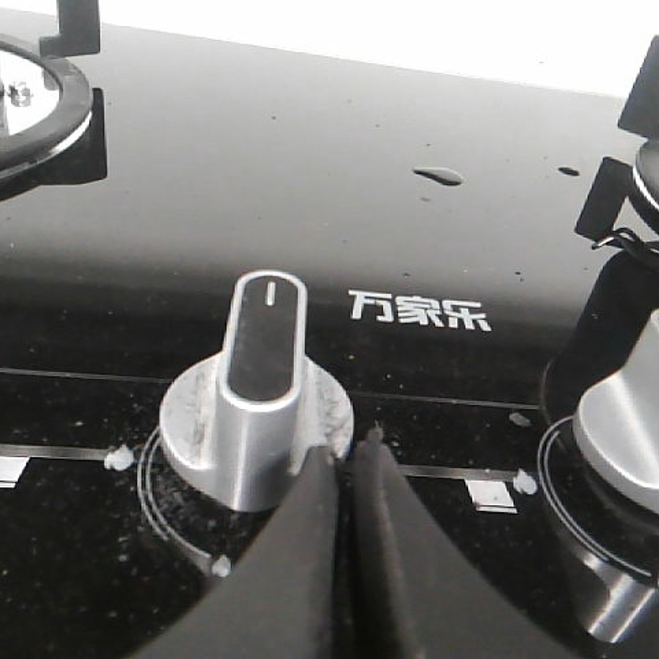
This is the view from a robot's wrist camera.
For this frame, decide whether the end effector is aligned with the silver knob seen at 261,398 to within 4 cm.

yes

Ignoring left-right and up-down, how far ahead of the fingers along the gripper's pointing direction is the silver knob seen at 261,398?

1.5 cm

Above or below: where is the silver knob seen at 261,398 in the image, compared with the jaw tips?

above

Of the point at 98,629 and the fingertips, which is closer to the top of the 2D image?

the fingertips

